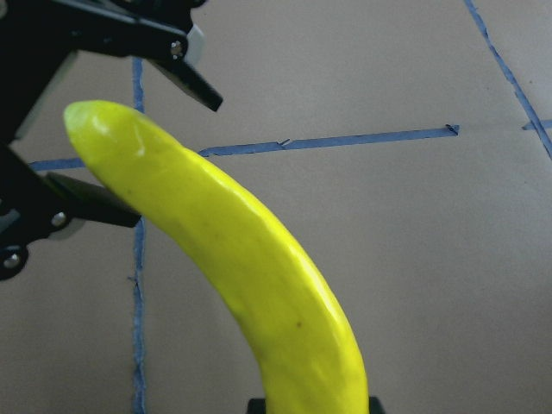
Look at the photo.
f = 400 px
viewer distance to pixel [237, 214]:
14.2 cm
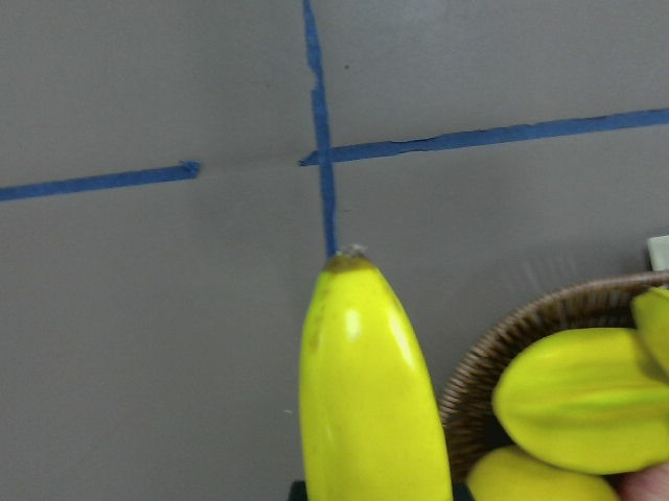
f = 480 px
viewer distance to pixel [86, 346]:
34.5 cm
